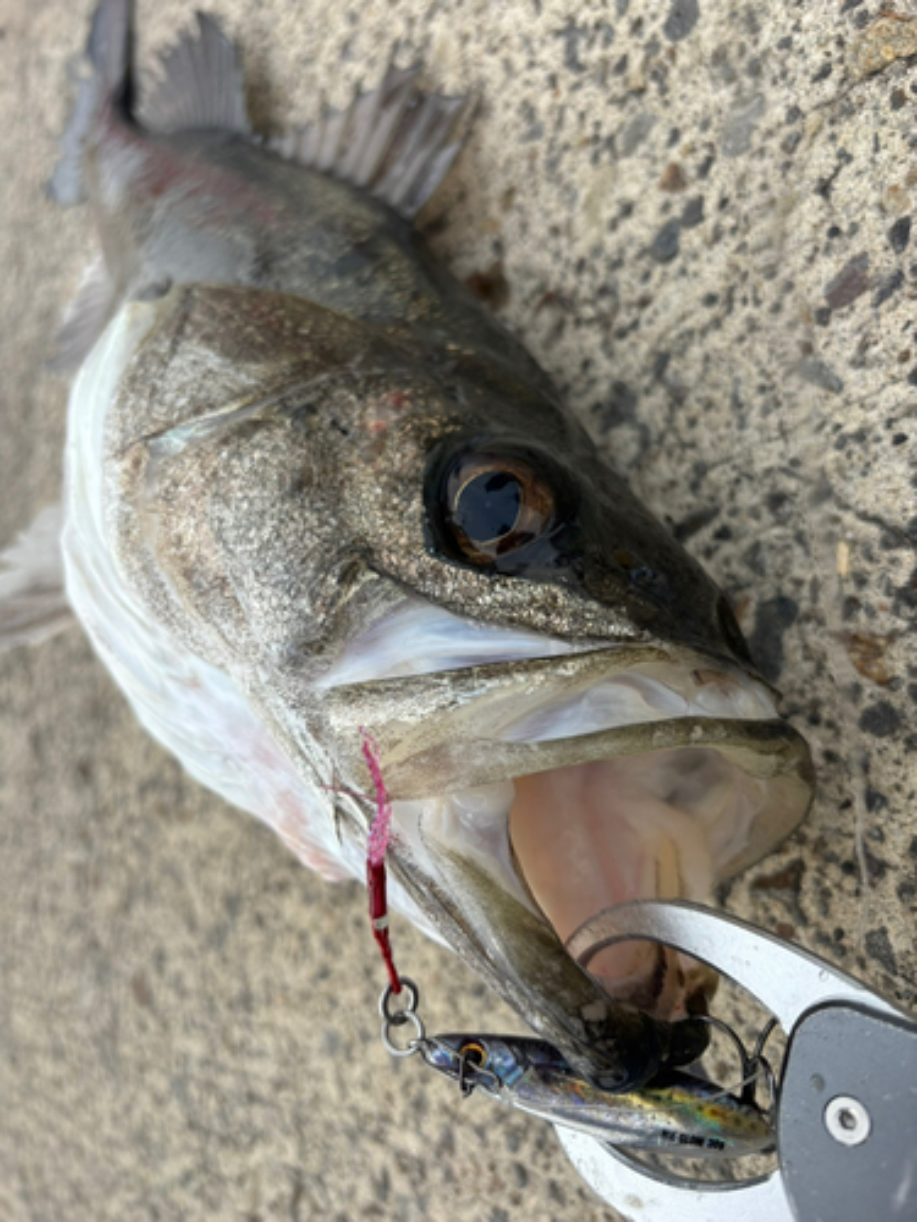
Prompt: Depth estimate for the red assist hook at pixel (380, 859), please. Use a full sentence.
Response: Relative to the camera, the red assist hook at pixel (380, 859) sits at a depth of 22.9 centimetres.

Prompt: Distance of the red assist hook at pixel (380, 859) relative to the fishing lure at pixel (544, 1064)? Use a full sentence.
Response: The actual distance between the fishing lure at pixel (544, 1064) and the red assist hook at pixel (380, 859) is close to 3.9 centimetres.

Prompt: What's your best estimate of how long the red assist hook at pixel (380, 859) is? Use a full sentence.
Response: Judging from the image, the red assist hook at pixel (380, 859) is about 4.0 centimetres long.

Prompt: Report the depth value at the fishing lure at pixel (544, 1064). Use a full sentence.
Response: The camera is separated from the fishing lure at pixel (544, 1064) by 22.4 centimetres.

